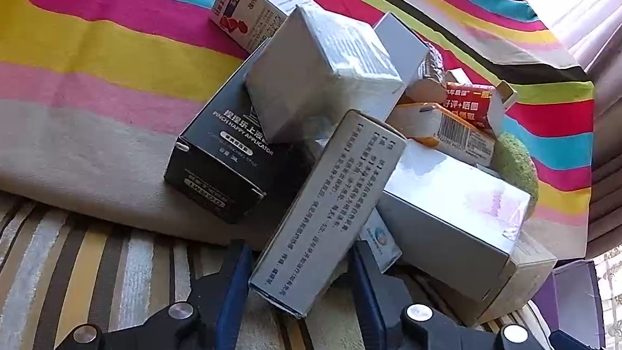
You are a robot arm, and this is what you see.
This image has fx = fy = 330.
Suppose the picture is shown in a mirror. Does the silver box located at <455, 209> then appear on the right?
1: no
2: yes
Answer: 1
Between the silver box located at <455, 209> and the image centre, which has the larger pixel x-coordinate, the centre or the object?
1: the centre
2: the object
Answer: 2
